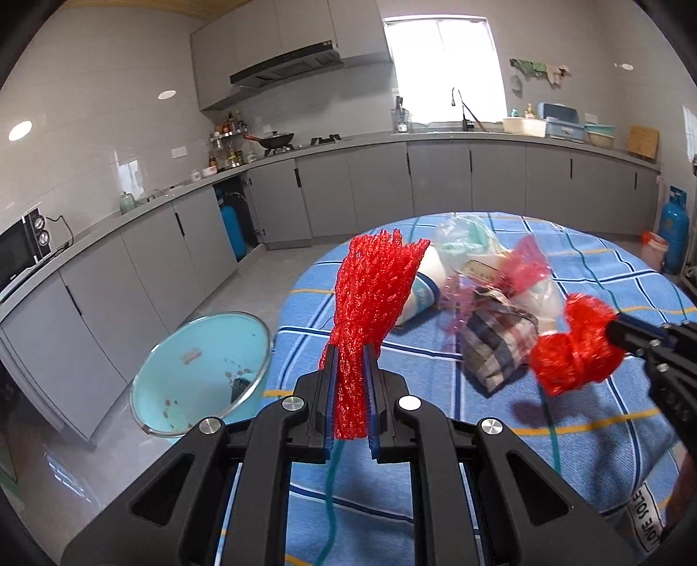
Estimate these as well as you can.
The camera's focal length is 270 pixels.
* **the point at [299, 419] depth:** 7.2 cm
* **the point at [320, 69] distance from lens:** 181.9 cm
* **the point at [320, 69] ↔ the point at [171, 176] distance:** 159.4 cm
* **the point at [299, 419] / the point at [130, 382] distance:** 145.7 cm
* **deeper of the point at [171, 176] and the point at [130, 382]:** the point at [171, 176]
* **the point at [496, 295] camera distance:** 19.0 cm
